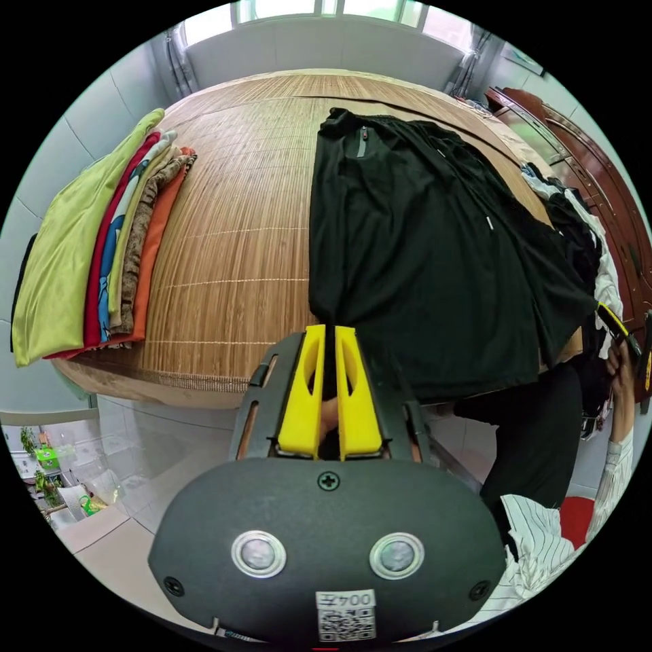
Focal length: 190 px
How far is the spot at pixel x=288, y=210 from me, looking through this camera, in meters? approximately 0.383 meters
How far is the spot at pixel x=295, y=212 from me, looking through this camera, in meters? approximately 0.383 meters
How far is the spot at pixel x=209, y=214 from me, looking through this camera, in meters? approximately 0.370 meters
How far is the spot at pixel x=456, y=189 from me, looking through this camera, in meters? approximately 0.393 meters
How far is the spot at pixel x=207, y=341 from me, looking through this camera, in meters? approximately 0.320 meters
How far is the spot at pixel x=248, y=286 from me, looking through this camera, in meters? approximately 0.344 meters
